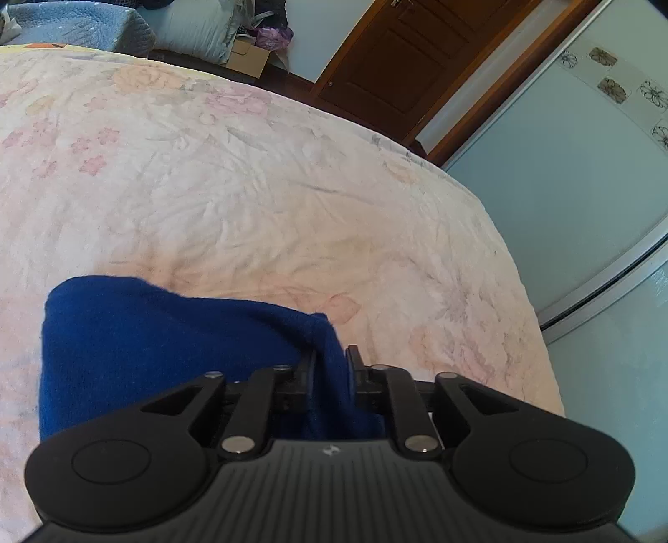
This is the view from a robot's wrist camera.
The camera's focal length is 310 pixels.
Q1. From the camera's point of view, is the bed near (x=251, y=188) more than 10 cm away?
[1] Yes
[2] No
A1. 1

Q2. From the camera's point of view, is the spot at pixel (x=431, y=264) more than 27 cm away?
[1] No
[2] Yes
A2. 2

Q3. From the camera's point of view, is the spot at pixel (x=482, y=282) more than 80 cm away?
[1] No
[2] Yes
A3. 1

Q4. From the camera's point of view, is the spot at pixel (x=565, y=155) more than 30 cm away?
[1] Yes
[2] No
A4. 1

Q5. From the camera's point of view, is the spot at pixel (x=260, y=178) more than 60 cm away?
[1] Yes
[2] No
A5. 2

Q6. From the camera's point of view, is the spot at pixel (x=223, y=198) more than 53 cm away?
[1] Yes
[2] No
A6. 2

